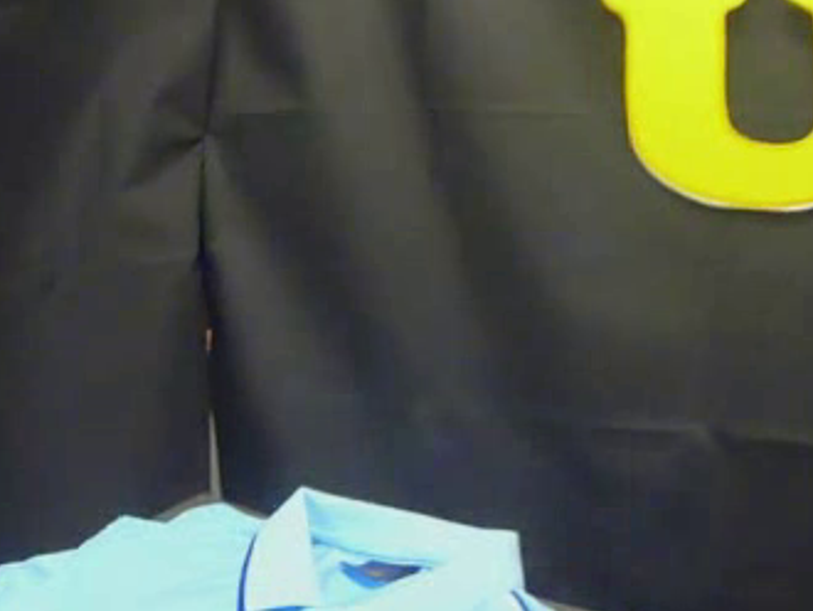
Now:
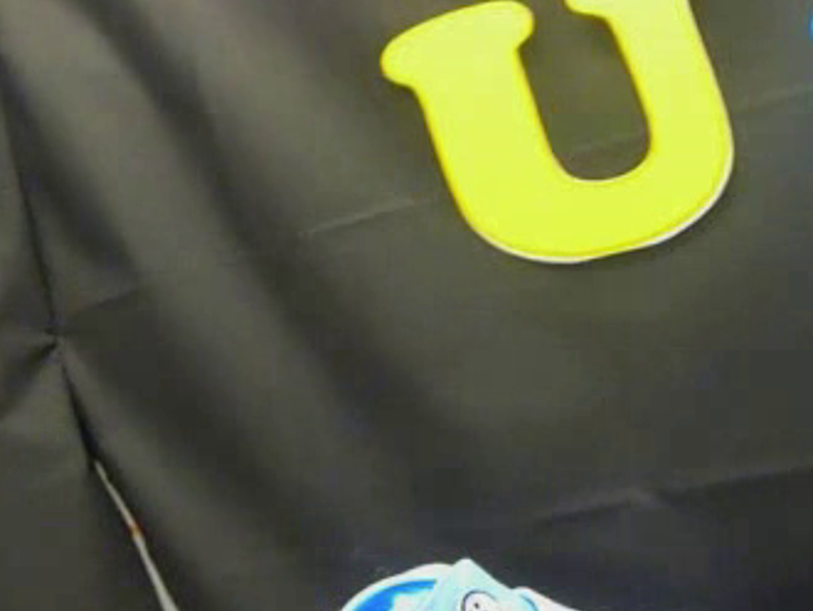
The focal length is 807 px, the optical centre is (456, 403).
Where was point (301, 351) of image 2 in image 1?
[434, 214]
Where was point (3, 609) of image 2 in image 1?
[52, 378]
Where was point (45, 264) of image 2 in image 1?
[219, 66]
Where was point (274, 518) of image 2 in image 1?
[352, 357]
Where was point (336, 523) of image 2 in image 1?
[409, 378]
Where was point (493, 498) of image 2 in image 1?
[564, 395]
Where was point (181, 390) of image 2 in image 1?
[305, 219]
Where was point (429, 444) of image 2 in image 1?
[520, 330]
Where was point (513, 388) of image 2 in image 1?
[617, 299]
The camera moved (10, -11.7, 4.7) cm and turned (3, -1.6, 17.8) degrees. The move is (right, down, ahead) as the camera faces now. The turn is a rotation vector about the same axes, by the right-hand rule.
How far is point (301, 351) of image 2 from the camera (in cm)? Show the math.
Match in image 1: (434, 214)
Lens distortion: too large to triangulate
Depth by eye ≈ 85.1 cm
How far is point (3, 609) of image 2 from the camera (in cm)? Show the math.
Match in image 1: (52, 378)
Lens distortion: too large to triangulate
Depth by eye ≈ 76.0 cm
